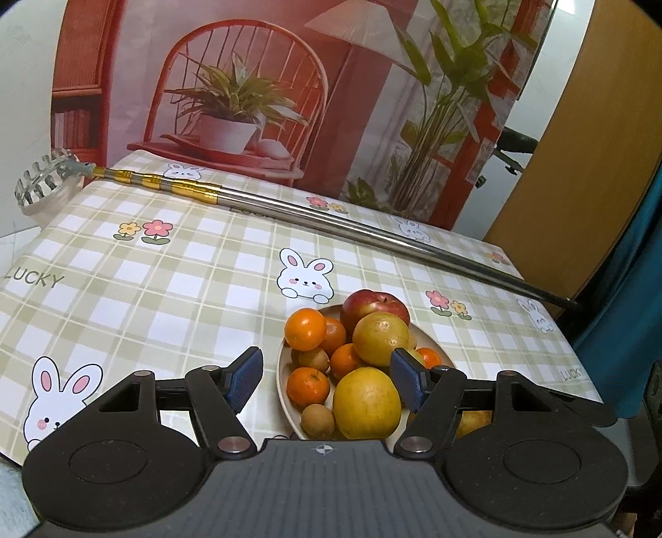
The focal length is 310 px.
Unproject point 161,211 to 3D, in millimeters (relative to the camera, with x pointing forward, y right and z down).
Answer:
(380, -226, -94)

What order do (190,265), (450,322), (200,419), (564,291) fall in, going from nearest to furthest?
(200,419) → (190,265) → (450,322) → (564,291)

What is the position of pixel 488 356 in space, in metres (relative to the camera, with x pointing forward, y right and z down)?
(0.369, 0.223, 0.105)

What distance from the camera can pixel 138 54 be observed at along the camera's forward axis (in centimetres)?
45.9

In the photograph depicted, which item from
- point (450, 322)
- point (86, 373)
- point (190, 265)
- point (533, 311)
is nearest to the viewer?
point (86, 373)

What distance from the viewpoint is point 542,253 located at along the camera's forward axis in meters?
0.647

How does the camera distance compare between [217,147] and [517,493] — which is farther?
[217,147]

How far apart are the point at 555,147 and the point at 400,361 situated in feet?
2.582

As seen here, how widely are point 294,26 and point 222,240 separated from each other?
0.518 m

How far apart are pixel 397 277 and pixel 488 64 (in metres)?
0.670

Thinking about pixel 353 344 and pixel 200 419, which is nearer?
pixel 200 419

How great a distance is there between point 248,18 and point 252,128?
27.6 cm

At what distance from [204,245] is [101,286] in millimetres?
139

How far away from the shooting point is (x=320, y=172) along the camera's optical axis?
0.764 m

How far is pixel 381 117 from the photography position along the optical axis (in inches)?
26.78

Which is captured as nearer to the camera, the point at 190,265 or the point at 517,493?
the point at 517,493

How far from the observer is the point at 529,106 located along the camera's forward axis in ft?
3.035

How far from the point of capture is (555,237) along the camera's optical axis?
61.2cm

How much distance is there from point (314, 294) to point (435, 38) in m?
0.690

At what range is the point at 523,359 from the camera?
38.5 cm

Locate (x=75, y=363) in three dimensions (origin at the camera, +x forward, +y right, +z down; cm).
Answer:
(18.6, -20.5, 7.0)

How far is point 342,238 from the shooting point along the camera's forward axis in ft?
1.573

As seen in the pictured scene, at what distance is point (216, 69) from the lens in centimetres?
53.9
